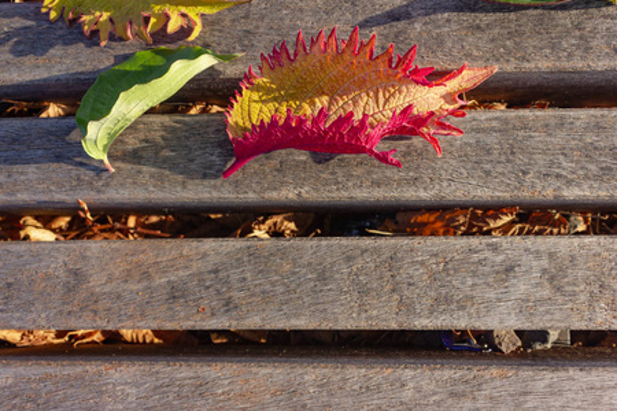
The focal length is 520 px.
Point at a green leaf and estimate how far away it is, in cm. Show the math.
Pixel: (136, 92)
Opposite edges: (81, 132), (199, 47)
Size in pixels = √((199 − 81)² + (132 − 47)²) = 145 px
True size ≈ 6.5 cm
Distance from the camera = focal length × true size ÷ size in pixels = 520 × 6.5 ÷ 145 = 23.3 cm
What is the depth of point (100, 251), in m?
0.25
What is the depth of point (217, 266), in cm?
24.8
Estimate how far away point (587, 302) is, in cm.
24.1
